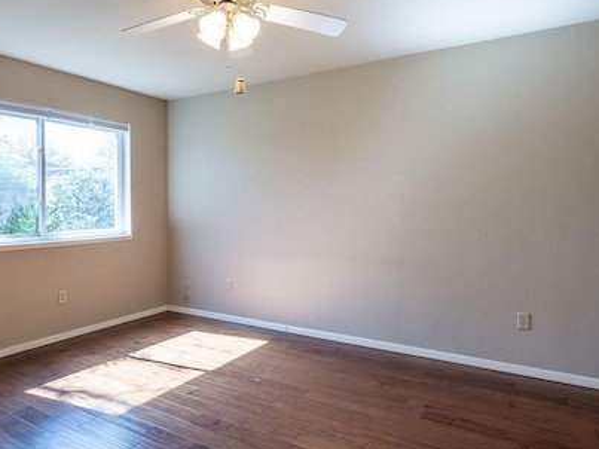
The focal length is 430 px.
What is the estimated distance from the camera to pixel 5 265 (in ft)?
10.3

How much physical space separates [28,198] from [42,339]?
1.19m

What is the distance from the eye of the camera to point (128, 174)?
417 cm

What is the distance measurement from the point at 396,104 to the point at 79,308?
326 cm

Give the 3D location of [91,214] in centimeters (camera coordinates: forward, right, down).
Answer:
(394, -202, -10)

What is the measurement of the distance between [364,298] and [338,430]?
144 cm

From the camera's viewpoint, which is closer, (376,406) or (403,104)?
(376,406)

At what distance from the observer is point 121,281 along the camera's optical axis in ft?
13.5

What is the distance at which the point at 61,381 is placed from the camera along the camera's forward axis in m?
2.77

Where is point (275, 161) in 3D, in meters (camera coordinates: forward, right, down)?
(3.97, -0.24, -0.60)

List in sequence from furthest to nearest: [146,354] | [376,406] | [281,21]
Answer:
[146,354], [376,406], [281,21]

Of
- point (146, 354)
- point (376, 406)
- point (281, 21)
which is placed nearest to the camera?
point (281, 21)

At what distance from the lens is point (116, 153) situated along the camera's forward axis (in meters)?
4.16

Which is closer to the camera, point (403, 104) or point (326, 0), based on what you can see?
point (326, 0)

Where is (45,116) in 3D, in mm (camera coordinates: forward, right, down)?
(3377, -2161, -915)

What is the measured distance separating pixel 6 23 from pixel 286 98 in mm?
2225

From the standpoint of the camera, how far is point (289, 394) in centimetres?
271

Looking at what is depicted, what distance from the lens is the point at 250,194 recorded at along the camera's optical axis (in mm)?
4125

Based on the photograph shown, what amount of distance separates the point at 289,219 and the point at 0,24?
2.62 m

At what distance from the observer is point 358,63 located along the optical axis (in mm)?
3492

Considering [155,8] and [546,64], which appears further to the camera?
[546,64]

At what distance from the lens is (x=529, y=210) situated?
3.07m

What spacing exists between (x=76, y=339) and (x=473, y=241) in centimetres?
335
